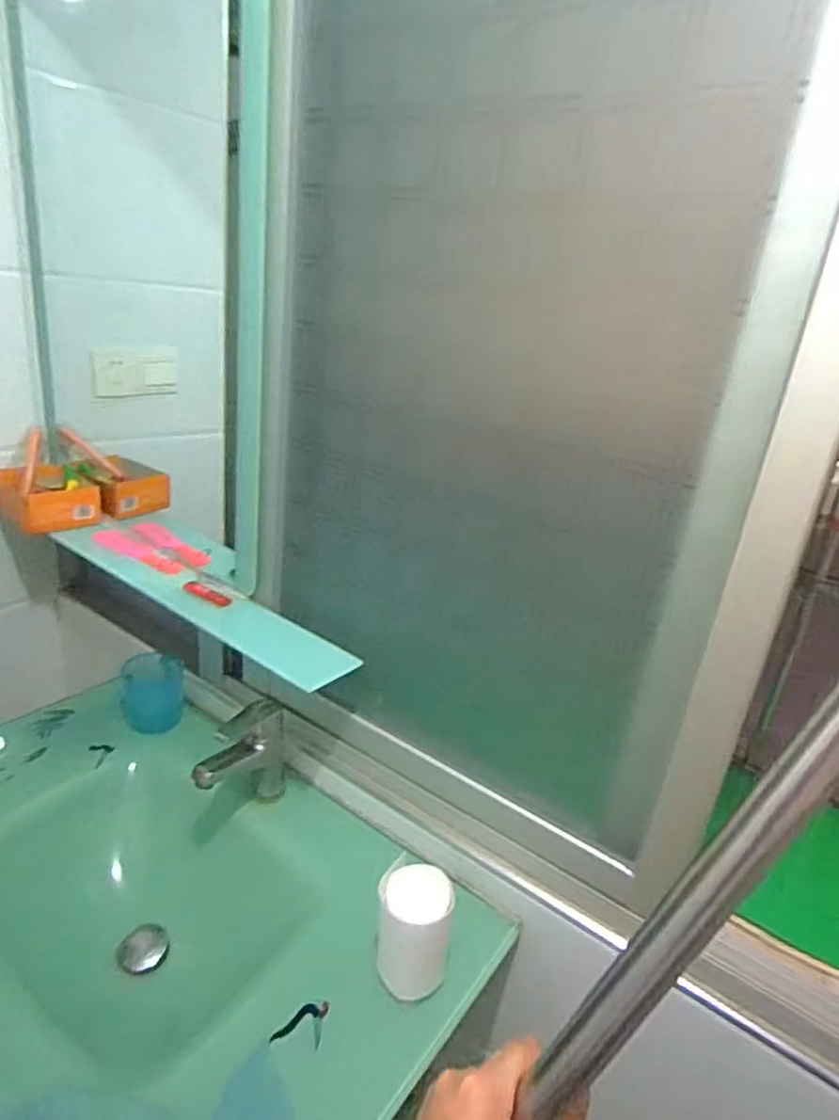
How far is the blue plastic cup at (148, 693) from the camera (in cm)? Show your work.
Edges: (152, 652), (152, 735)
Actual size ~ 13.4 cm
Apparent size = 735 - 652 = 83 px
Focal length ~ 670 px
Depth = focal length * actual size / apparent size = 670 * 13.4 / 83 = 108.2 cm
